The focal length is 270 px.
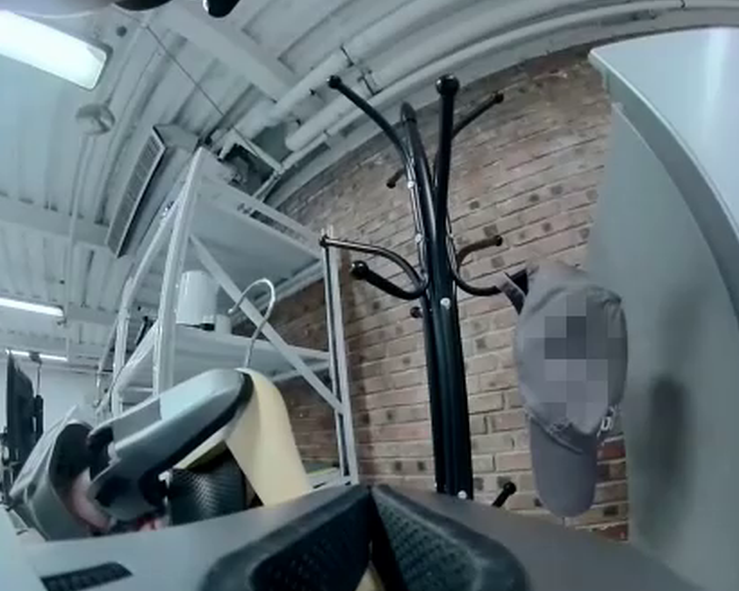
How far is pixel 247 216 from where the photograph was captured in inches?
35.23

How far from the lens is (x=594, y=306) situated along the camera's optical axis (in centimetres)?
21.8

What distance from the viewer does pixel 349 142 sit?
4.850 feet

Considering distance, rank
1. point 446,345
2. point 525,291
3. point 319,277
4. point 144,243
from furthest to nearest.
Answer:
point 144,243, point 319,277, point 446,345, point 525,291

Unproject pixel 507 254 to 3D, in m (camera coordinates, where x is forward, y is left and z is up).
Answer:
(0.815, -0.431, 0.141)

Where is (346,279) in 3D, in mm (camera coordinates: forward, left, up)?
(1185, 100, 71)

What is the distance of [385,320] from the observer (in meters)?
1.005

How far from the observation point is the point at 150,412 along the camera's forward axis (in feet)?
0.359

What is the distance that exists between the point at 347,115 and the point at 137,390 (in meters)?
1.632

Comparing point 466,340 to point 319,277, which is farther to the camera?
point 319,277

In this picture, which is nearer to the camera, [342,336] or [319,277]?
[342,336]

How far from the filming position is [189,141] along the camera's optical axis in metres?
1.368

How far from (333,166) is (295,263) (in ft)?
2.194

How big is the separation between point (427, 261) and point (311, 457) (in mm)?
1022

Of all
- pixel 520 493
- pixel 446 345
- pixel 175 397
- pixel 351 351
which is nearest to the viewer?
pixel 175 397

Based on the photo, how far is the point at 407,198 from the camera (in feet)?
3.666

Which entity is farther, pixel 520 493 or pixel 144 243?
pixel 144 243

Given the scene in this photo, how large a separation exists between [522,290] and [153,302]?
63.31 inches

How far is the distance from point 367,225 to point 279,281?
492mm

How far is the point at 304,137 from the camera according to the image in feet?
4.185

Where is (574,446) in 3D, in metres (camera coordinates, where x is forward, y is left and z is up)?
(0.197, -0.200, -0.135)

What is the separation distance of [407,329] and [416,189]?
0.601 m

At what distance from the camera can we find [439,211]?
34.4 cm
